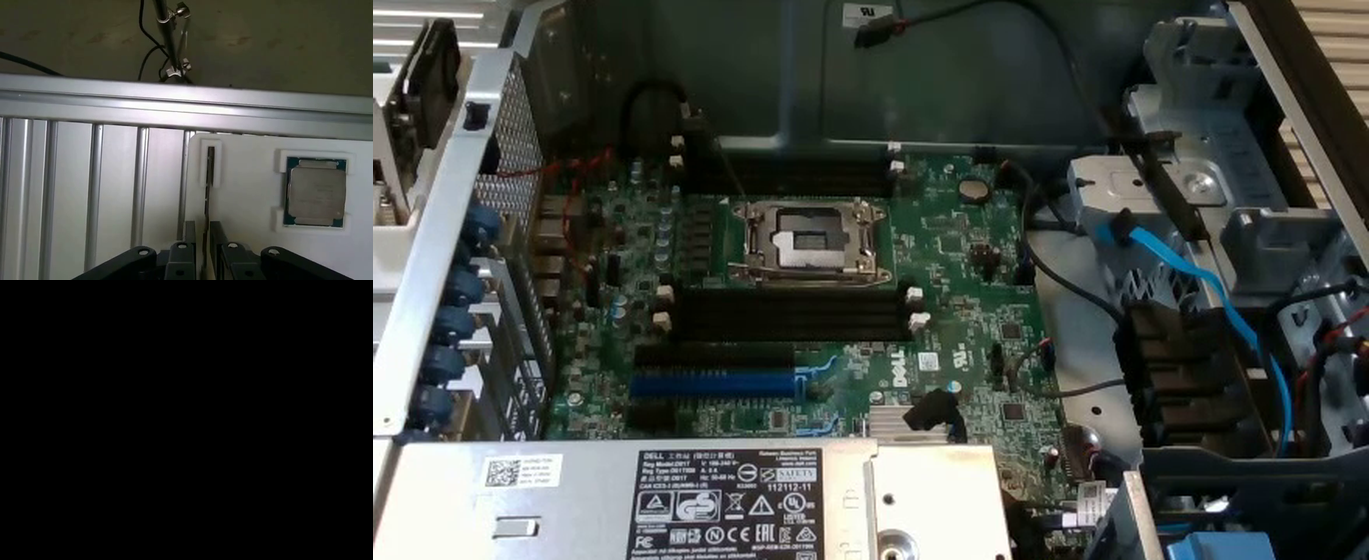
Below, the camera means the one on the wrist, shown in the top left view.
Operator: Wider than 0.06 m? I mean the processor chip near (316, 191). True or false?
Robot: false
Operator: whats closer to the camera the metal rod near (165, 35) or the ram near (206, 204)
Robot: ram
